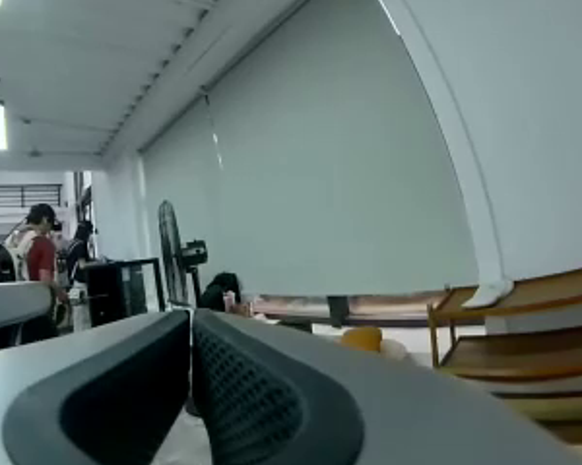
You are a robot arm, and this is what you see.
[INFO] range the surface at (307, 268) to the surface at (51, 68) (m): 2.85
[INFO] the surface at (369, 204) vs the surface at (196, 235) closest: surface at (369, 204)
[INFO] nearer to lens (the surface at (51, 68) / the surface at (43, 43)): surface at (43, 43)
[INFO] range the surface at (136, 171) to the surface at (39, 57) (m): 2.13
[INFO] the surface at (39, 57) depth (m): 1.62
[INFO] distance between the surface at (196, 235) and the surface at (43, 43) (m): 2.35
